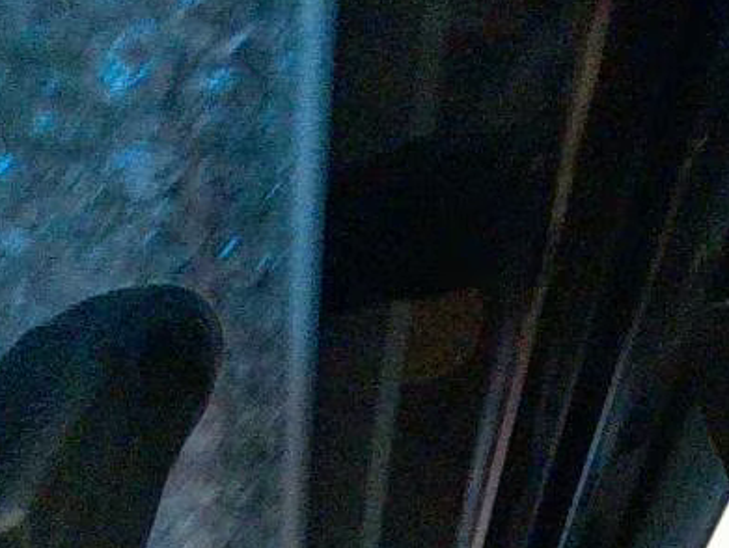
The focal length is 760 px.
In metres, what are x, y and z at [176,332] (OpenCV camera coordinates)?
(-0.022, 0.007, 0.089)

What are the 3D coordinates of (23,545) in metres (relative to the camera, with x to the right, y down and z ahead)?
(-0.027, 0.021, 0.059)

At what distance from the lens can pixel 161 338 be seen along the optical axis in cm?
8.5

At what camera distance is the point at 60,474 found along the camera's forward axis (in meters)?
0.063

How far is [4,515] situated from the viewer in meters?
0.058

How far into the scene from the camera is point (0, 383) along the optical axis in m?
0.072

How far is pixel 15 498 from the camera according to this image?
5.9 cm

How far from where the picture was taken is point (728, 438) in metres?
0.092

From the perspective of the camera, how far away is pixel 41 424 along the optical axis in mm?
65

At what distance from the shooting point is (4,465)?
6.2 cm

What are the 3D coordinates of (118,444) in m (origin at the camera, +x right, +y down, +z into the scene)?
(-0.024, 0.016, 0.074)

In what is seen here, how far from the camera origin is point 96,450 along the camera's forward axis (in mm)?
69
